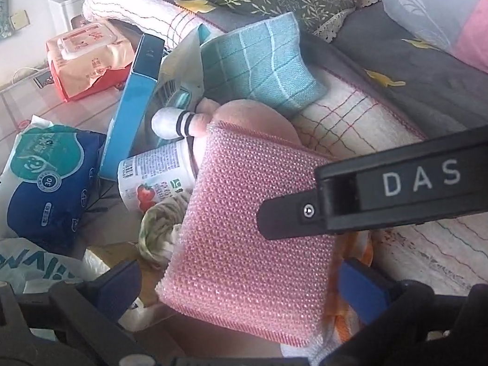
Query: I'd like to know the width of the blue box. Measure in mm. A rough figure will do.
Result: 22 mm
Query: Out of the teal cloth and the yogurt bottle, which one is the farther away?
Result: The teal cloth
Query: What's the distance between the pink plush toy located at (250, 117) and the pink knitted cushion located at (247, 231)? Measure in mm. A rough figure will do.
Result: 97 mm
